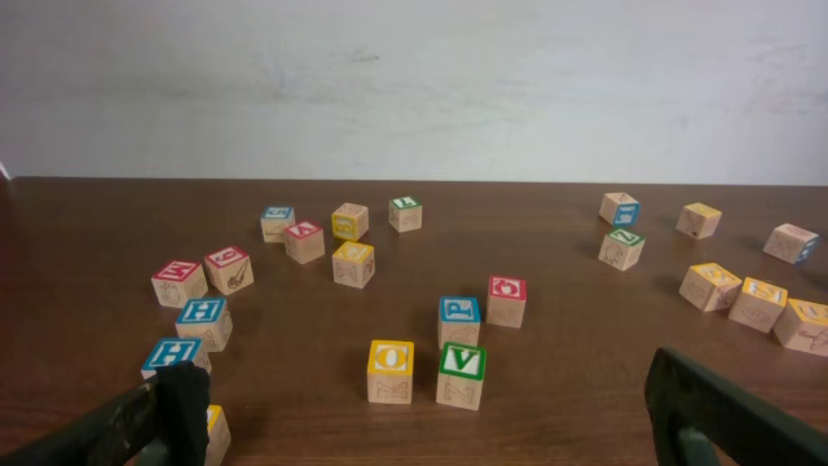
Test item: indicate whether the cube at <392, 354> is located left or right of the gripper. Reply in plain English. Left, that's it.
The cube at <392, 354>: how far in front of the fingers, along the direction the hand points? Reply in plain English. Approx. 0.152 metres.
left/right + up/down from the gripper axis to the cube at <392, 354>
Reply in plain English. It's 0.015 metres to the left and 0.129 metres down.
